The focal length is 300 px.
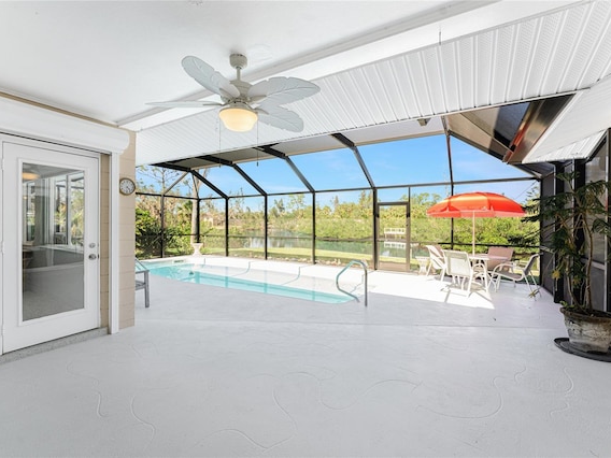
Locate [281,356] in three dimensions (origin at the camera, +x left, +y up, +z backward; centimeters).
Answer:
(25, -130, -308)

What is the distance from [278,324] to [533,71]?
3.83m

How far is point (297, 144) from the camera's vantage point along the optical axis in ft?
23.8

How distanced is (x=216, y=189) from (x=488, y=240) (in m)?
8.97

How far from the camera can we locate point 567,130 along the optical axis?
3742 mm

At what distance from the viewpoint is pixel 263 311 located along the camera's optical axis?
4.72 meters

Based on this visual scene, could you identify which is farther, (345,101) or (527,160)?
(527,160)

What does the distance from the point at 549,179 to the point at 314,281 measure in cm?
546

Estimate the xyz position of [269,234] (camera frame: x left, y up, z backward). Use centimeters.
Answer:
(132, -22, -1100)

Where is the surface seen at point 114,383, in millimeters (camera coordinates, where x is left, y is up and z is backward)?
(1609, -1300, -2506)

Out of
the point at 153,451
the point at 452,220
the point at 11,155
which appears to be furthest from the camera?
the point at 452,220

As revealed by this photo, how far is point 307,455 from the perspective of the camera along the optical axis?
5.74 feet

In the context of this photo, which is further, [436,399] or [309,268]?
[309,268]

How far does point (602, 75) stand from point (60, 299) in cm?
569

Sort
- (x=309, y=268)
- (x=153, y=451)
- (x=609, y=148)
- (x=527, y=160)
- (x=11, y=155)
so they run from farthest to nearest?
(x=309, y=268)
(x=527, y=160)
(x=609, y=148)
(x=11, y=155)
(x=153, y=451)

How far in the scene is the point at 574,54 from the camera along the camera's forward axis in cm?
239

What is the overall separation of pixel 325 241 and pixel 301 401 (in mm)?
7609

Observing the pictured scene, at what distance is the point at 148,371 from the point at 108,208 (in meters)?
2.08

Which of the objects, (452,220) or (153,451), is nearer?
(153,451)

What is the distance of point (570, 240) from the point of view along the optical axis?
3390 millimetres

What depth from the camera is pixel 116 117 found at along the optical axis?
3.56 m

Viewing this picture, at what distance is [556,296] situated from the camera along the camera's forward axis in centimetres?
540

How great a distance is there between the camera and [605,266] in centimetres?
376
